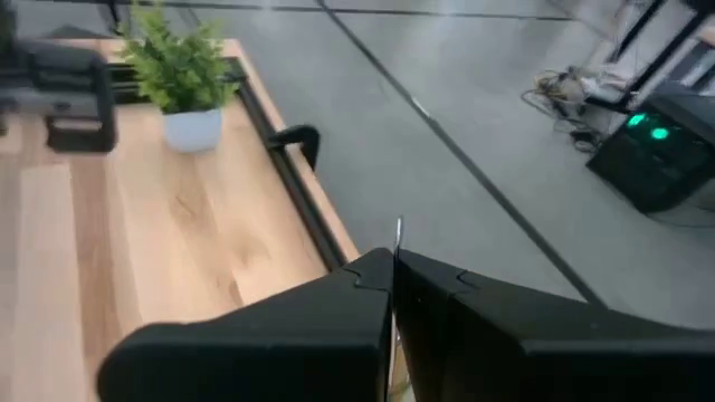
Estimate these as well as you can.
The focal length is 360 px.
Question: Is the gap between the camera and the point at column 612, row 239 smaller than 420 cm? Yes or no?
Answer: yes

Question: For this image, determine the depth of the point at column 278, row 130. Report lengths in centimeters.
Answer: 52.4 cm

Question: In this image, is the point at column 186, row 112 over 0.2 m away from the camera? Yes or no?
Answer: yes

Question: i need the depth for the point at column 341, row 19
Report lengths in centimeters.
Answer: 284.0 cm

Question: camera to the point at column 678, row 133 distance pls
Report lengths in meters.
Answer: 1.982 m

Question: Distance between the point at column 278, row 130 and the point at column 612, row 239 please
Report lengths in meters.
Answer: 2.030 m

